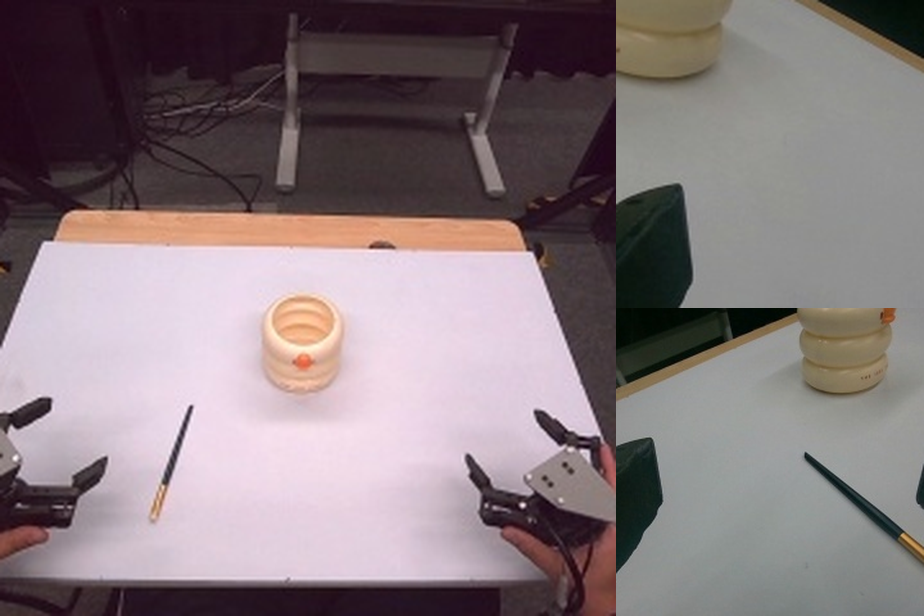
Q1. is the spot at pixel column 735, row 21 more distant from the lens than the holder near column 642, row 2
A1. yes

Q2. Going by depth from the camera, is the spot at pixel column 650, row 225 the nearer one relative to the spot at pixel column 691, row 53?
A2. yes

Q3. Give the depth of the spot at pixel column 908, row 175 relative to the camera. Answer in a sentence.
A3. From where the picture was taken, the spot at pixel column 908, row 175 is about 0.300 m away.

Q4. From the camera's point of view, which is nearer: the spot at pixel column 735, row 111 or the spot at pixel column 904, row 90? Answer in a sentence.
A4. The nearer to the camera, of the spot at pixel column 735, row 111 and the spot at pixel column 904, row 90, is the spot at pixel column 735, row 111.

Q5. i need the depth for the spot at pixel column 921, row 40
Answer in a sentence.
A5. The distance between the camera and the spot at pixel column 921, row 40 comes out to 2.029 m.

